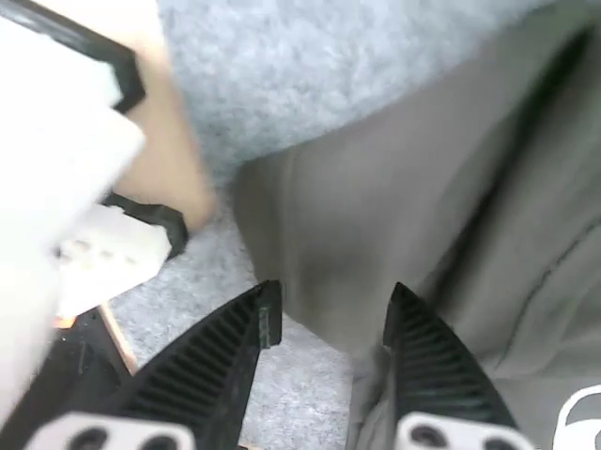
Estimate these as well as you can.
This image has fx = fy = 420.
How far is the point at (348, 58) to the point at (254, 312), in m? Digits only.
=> 0.07
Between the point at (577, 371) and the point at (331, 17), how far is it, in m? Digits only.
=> 0.18
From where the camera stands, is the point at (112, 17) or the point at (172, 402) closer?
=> point at (172, 402)
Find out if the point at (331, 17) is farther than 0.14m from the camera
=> no
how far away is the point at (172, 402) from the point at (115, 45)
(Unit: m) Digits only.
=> 0.10
